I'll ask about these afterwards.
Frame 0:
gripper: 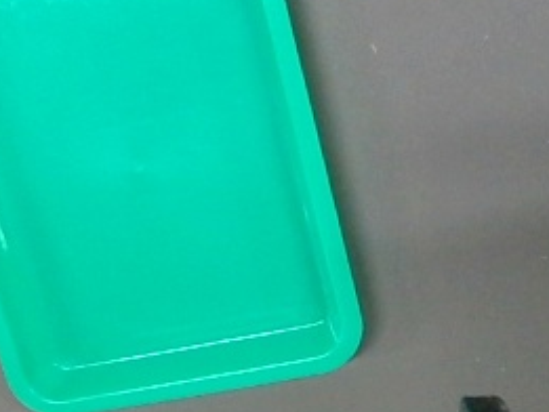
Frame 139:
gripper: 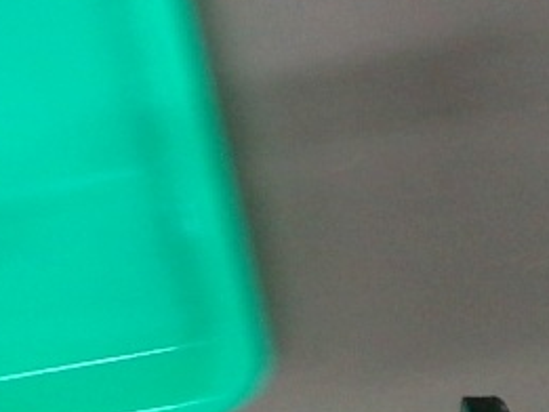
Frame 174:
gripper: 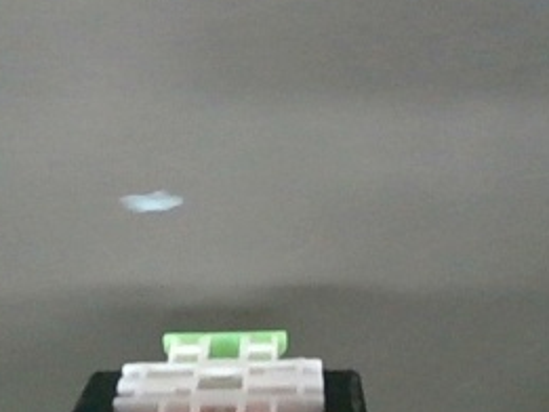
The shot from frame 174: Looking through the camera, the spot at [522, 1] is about 16.7 centimetres away.
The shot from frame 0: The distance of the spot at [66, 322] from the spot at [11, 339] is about 4.0 centimetres.
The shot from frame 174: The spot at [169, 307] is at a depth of 19.9 centimetres.
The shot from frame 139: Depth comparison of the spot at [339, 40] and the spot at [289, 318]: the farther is the spot at [289, 318].
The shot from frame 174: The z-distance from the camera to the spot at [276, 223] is 18.9 centimetres.
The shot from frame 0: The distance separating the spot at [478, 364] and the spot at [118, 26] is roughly 34.6 centimetres.
